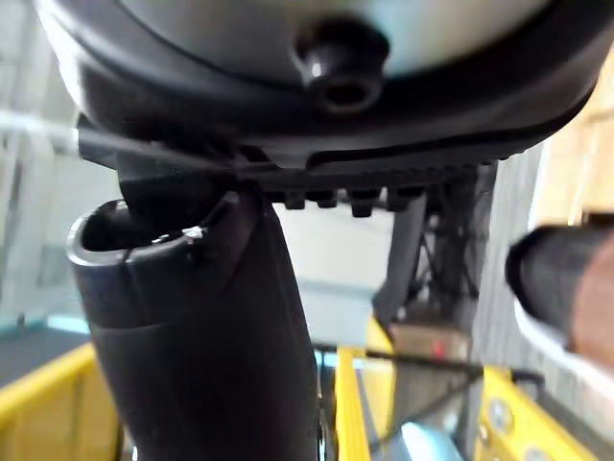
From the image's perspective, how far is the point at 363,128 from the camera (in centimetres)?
5.5

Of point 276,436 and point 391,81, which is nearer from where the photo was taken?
point 391,81

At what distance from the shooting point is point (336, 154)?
0.06 m

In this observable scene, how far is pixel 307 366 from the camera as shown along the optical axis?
0.08 metres

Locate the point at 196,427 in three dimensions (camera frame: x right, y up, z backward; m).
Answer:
(-0.026, -0.043, -0.065)

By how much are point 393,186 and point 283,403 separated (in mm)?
63

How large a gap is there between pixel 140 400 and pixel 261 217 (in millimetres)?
47

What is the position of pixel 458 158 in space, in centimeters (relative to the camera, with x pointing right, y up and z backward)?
(3.3, 1.7, -6.5)

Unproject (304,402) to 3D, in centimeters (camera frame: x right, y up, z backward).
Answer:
(-0.2, -4.7, -8.1)

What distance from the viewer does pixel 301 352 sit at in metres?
0.08

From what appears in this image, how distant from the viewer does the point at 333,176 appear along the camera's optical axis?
7.2 cm

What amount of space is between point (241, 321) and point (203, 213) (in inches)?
0.97

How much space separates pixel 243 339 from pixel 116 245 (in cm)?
3.4

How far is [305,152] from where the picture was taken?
0.198 feet

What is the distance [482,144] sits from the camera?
0.203ft

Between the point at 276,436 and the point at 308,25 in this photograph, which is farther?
the point at 276,436

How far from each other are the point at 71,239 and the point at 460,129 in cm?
8.0

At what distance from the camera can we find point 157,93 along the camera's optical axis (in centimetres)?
5.0

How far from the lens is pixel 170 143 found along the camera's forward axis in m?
0.06
